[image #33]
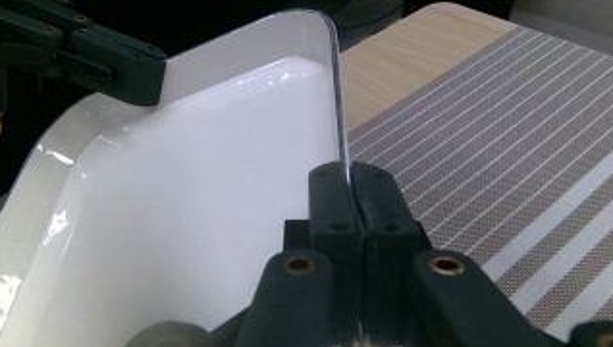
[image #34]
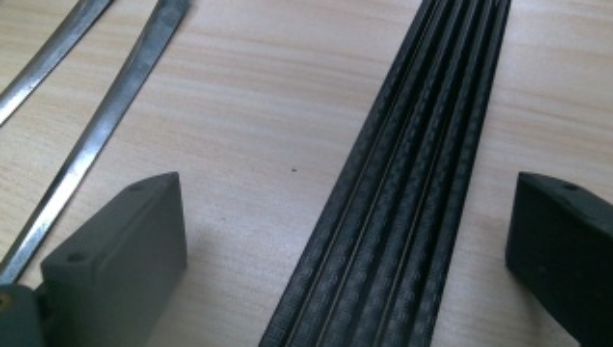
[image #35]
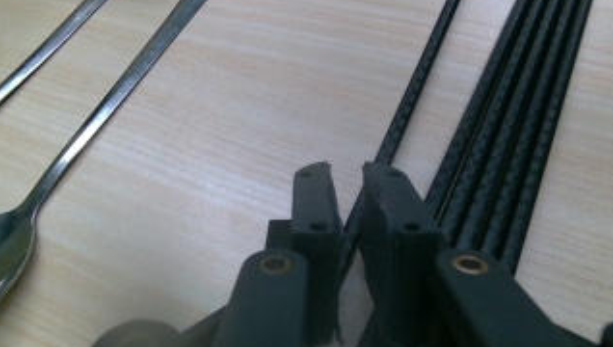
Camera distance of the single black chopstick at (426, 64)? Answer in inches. 5.5 inches
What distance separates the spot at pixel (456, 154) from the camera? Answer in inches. 4.8 inches
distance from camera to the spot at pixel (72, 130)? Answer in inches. 5.5 inches
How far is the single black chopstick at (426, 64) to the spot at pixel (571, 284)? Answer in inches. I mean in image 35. 3.1 inches
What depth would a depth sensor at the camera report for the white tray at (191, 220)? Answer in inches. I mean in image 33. 6.9 inches
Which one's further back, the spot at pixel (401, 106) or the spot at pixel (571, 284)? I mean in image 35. The spot at pixel (401, 106)
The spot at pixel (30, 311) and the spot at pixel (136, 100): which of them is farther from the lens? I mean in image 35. The spot at pixel (136, 100)
